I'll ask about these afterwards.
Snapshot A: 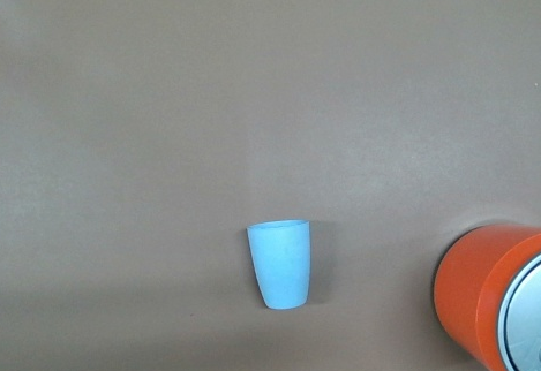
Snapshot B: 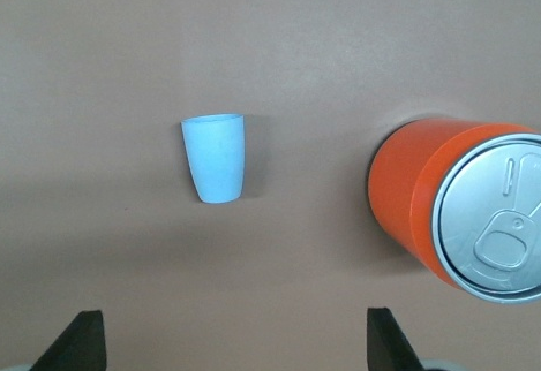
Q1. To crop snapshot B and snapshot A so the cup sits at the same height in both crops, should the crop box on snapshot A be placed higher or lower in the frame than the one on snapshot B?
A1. Lower.

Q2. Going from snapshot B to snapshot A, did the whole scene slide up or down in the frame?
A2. Down.

